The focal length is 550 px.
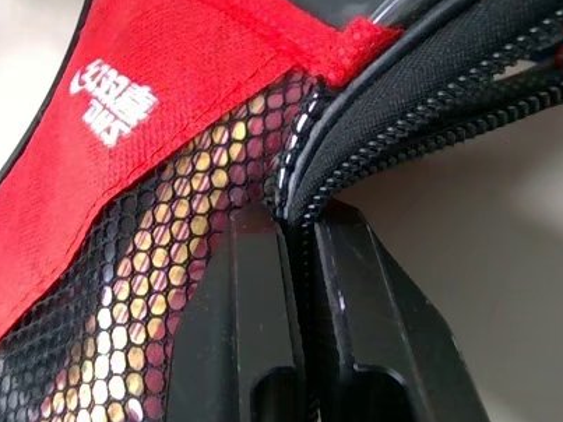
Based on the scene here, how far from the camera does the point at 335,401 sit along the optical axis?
6.6 centimetres

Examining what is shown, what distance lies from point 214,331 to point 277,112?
4.3 centimetres

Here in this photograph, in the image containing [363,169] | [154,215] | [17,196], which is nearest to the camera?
[363,169]

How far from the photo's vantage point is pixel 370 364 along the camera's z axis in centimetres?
6.3

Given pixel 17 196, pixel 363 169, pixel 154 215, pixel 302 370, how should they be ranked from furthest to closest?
1. pixel 17 196
2. pixel 154 215
3. pixel 363 169
4. pixel 302 370

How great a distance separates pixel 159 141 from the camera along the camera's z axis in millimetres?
111

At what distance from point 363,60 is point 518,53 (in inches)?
0.83

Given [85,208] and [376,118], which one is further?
[85,208]

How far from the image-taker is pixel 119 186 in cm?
11.6

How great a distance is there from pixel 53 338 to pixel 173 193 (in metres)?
0.045

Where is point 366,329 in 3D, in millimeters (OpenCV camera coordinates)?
(10, 14, 67)

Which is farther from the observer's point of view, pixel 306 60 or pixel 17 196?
pixel 17 196

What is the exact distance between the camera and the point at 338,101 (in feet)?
0.270

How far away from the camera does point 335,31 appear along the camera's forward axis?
9.0cm

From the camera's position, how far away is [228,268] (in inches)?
2.86

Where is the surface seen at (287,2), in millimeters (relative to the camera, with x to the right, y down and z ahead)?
(1, -39, 101)

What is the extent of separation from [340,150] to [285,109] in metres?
0.017

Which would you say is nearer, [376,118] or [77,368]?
[376,118]

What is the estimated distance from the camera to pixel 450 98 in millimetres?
75

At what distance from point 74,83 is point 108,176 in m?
0.037

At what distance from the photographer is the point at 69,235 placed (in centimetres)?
12.3

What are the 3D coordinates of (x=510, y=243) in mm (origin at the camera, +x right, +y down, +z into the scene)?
(43, 6, 110)

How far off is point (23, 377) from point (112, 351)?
3.3cm
